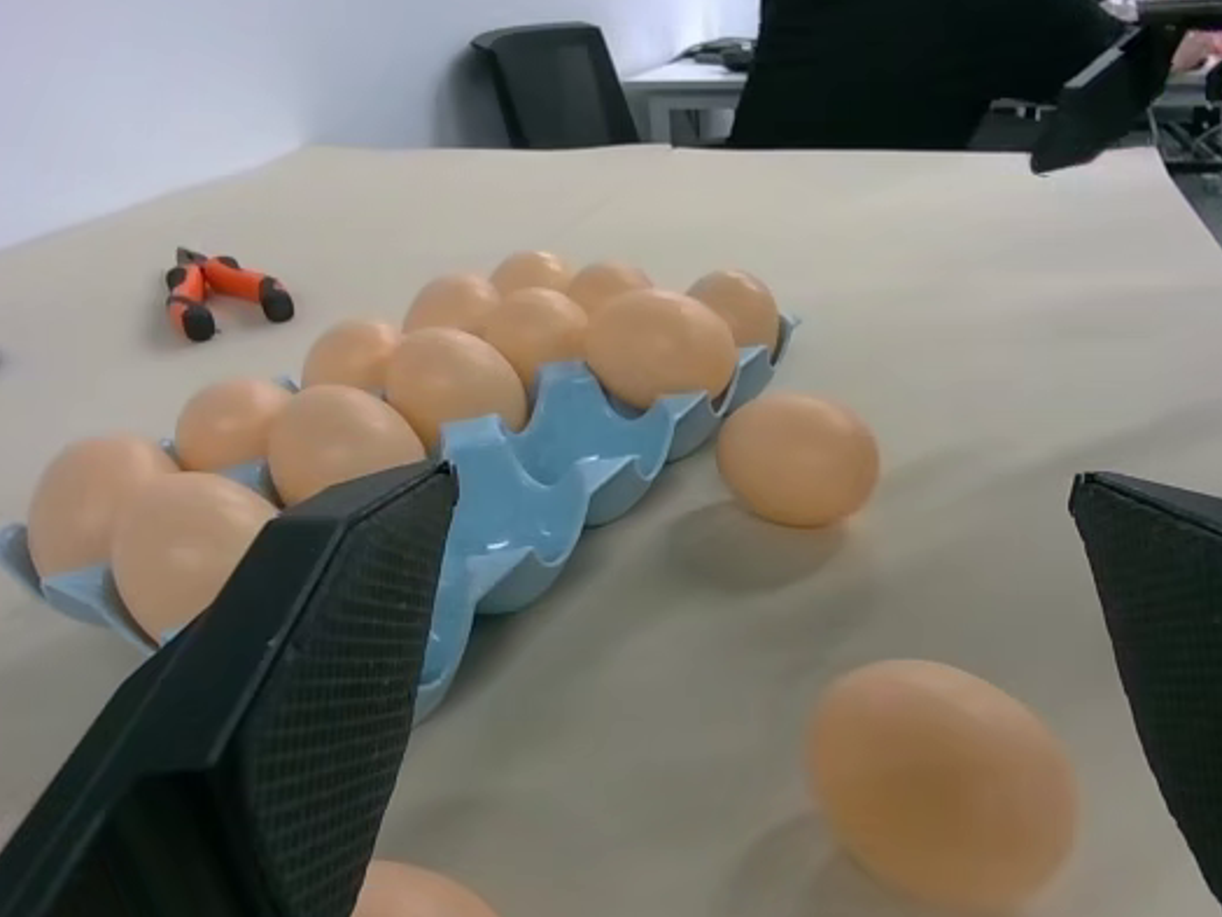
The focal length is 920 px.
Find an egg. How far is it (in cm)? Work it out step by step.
Pixel: (947, 792)
Edges: (813, 721), (1072, 850)
Apparent span = √((1072 - 813)² + (850 - 721)²) = 289 px
Actual span ≈ 4.9 cm
Depth = focal length × actual span / apparent span = 920 × 4.9 / 289 = 15.6 cm
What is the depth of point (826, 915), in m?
0.167
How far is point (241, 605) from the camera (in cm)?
6.7
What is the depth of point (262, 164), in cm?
84.5
